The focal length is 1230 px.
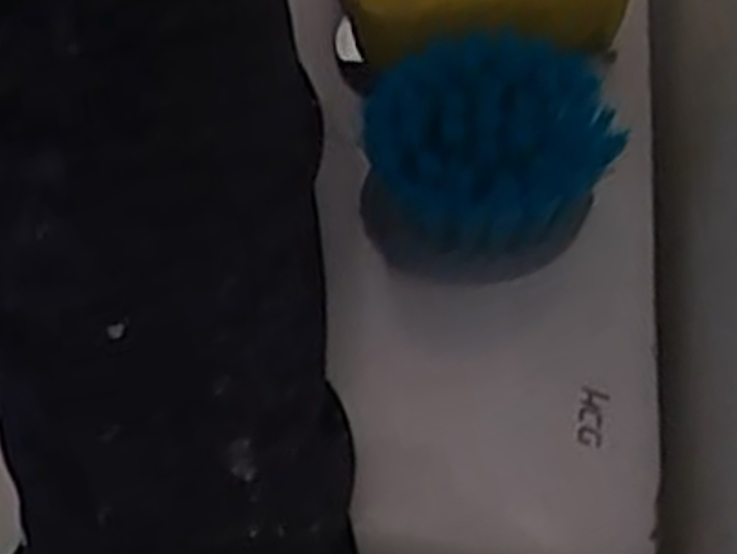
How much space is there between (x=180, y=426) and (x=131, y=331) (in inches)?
0.94

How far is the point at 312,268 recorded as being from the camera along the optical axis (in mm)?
307

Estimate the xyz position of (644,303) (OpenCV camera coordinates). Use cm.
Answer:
(7.4, 0.7, 33.1)

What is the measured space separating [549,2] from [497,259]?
77 millimetres

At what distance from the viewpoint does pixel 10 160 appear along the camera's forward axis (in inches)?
11.51

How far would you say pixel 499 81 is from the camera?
12.26 inches

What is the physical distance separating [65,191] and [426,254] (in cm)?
9.2

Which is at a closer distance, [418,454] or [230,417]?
[230,417]

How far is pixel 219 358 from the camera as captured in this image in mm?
271

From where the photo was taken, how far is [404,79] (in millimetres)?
311

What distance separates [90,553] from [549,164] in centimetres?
13.9

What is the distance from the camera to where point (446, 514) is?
1.099 feet

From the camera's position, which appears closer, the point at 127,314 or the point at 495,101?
the point at 127,314

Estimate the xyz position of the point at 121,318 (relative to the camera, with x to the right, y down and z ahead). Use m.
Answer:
(-0.054, 0.009, 0.271)

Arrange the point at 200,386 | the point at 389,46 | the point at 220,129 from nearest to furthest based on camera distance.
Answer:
the point at 200,386 < the point at 220,129 < the point at 389,46

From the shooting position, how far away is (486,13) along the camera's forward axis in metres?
0.33

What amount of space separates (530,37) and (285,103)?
2.73 inches

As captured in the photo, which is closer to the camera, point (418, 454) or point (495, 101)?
point (495, 101)

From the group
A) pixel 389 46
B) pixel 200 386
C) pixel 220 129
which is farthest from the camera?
pixel 389 46

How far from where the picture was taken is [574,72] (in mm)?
322

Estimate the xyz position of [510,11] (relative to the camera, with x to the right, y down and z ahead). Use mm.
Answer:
(38, -71, 332)

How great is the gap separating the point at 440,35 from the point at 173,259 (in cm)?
9.8

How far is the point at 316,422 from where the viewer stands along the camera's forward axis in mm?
286
